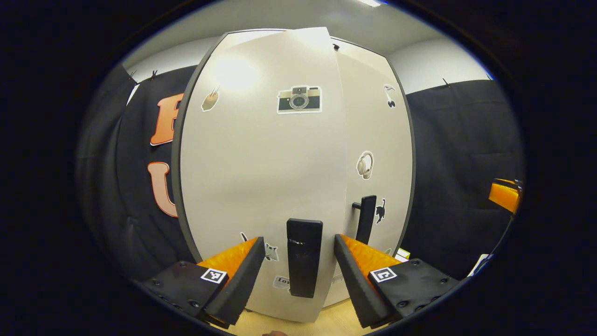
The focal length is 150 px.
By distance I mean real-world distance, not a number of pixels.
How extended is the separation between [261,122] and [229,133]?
0.146 ft

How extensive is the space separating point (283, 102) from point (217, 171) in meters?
0.126

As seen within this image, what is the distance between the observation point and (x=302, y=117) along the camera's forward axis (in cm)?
15.5

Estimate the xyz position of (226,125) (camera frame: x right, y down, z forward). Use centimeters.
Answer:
(-9.1, -6.5, 16.7)

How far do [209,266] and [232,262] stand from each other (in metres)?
0.021

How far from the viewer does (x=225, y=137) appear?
168mm

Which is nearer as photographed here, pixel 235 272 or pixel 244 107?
pixel 235 272

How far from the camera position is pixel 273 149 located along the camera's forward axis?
16.0cm

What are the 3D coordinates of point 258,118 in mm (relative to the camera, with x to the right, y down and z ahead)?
(-47, -69, 161)

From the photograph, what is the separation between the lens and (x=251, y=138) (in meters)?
0.163

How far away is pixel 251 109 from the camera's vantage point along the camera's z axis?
0.531 feet

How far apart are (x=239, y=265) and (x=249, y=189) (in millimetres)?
98

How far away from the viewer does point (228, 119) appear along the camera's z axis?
167 mm

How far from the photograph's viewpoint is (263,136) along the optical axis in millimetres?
161

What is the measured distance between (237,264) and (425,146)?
4.297 feet

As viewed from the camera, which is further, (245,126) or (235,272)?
(245,126)

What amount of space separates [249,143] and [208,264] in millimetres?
147

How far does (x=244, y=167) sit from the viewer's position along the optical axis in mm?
166

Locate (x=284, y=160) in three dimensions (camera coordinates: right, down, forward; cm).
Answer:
(-1.5, -1.2, 15.9)

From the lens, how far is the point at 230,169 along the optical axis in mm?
169
